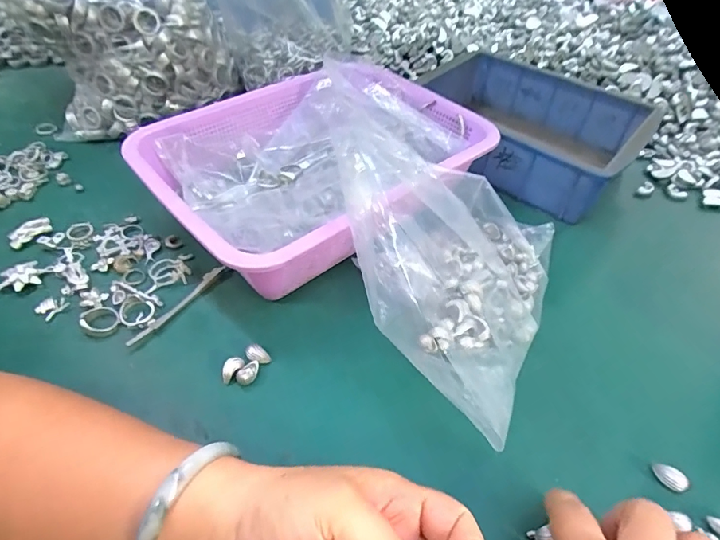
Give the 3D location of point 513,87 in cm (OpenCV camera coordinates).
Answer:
(20.0, -23.9, 58.7)

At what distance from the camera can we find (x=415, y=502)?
0.22 metres

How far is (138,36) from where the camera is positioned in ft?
1.55

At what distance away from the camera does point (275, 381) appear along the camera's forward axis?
0.33 m

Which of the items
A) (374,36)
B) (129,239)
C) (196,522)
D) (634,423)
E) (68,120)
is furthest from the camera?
(374,36)

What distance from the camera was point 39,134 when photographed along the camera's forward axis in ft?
1.75

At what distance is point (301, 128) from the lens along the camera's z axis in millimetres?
482

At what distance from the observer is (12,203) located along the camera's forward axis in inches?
17.66

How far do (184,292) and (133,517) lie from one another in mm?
205

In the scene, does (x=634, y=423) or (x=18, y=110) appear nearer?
(x=634, y=423)

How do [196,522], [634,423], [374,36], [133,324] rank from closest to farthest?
1. [196,522]
2. [634,423]
3. [133,324]
4. [374,36]

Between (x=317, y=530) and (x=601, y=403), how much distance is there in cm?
24.4

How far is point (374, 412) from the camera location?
325mm

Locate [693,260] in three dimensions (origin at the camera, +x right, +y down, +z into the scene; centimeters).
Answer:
(32.9, -0.9, 44.4)

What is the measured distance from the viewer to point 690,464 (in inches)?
11.92

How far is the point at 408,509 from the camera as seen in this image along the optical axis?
0.706 feet

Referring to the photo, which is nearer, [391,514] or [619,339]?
[391,514]

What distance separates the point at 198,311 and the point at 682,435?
37.4 centimetres

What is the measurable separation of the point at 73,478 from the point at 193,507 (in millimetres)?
64

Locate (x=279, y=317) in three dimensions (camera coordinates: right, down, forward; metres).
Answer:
(-0.067, 0.039, 0.374)

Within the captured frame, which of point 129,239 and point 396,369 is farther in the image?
point 129,239

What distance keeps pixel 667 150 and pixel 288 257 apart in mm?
515

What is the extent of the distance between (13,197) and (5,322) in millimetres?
164
